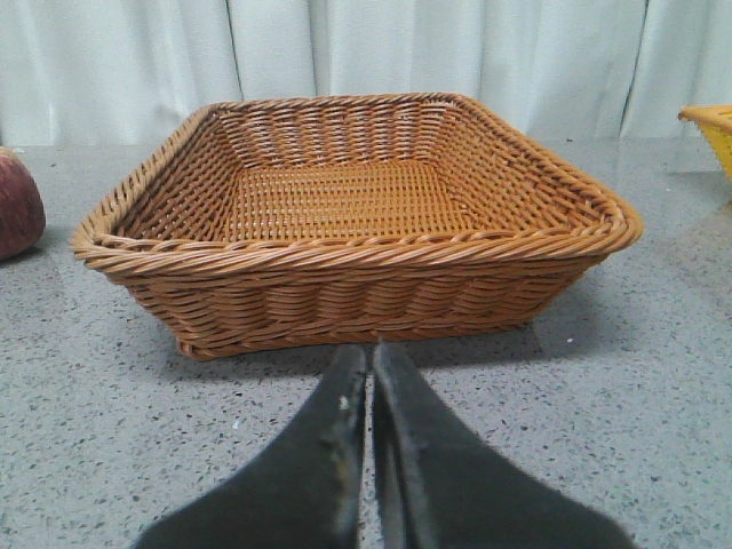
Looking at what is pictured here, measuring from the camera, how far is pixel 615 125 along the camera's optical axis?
645 millimetres

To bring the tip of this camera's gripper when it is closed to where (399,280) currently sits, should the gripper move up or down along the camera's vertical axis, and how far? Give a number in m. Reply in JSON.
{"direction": "up", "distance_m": 0.021}

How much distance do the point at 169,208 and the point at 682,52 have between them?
57.2 cm

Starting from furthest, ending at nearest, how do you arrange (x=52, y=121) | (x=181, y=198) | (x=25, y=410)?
1. (x=52, y=121)
2. (x=181, y=198)
3. (x=25, y=410)

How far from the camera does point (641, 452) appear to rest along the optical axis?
0.690 ft

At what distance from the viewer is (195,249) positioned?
21.4cm

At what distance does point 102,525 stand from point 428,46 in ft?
1.79

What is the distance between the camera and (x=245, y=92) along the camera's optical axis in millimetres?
619

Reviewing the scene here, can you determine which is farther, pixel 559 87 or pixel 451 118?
pixel 559 87

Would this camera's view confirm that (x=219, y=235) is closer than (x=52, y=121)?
Yes

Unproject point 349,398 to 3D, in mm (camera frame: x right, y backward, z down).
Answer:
(-3, -85, 22)

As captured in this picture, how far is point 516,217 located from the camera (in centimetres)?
33.3

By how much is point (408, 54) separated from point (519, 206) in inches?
13.11

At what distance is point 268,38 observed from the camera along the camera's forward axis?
0.59 m

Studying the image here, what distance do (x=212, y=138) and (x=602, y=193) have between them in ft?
1.04

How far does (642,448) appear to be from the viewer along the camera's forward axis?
212 millimetres

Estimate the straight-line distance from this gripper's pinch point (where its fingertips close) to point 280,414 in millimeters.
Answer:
123

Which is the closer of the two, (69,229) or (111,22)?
(69,229)

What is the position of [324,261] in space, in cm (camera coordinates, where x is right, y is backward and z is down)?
(-1.6, -21.4, 0.4)

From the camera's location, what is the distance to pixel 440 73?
0.62 m

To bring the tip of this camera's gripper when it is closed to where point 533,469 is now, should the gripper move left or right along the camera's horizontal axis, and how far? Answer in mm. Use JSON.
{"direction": "right", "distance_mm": 60}

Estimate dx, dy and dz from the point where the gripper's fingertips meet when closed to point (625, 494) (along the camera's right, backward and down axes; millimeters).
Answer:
(88, -77, 49)

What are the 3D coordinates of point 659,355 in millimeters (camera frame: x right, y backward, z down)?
(136, -265, 48)

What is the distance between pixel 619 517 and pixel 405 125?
393 millimetres

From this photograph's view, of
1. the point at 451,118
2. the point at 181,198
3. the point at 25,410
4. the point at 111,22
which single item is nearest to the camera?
the point at 25,410

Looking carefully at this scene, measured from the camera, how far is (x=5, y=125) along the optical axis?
2.120ft

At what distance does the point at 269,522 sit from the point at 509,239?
18.5 cm
